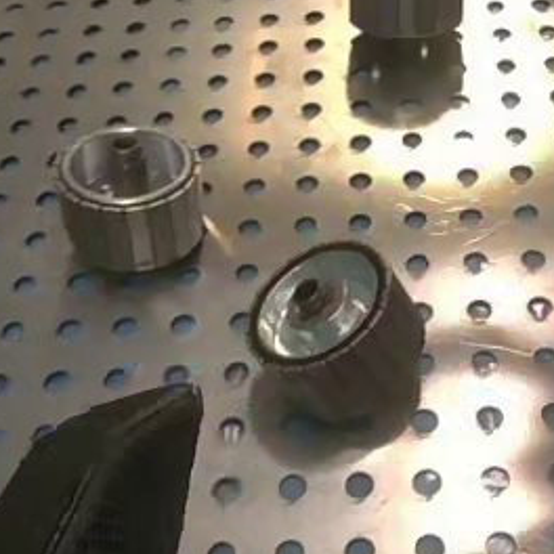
I'm curious how wide the metal roller near [129, 181] is. (Unit: millimetres) Answer: 35 mm
